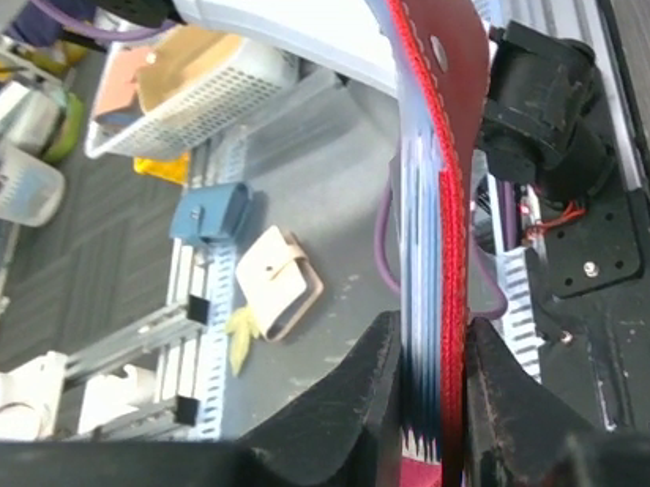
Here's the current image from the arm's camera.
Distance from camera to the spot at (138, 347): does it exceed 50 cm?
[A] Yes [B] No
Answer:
[A]
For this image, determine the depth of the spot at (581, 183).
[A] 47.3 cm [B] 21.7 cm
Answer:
[A]
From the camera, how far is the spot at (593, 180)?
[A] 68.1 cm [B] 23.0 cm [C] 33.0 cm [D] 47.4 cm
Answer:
[D]
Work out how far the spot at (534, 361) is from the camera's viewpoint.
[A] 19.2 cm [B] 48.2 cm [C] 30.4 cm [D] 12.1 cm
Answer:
[B]
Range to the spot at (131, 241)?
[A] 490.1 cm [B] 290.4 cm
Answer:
[B]
